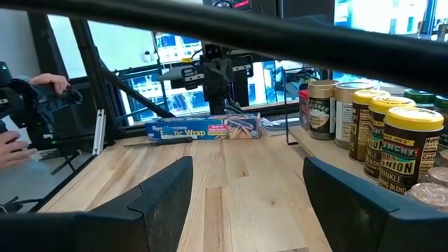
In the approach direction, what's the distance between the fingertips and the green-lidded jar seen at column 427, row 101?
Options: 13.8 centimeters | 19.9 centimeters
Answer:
19.9 centimeters
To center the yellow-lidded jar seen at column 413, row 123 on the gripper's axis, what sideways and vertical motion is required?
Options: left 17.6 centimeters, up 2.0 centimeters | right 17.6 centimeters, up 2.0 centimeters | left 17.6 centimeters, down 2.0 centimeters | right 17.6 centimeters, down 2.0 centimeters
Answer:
right 17.6 centimeters, down 2.0 centimeters
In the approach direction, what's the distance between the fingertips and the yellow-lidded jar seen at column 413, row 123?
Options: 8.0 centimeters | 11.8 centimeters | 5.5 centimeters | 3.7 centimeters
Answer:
11.8 centimeters
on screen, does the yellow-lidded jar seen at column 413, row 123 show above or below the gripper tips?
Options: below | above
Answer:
above
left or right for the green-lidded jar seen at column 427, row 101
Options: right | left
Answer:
right
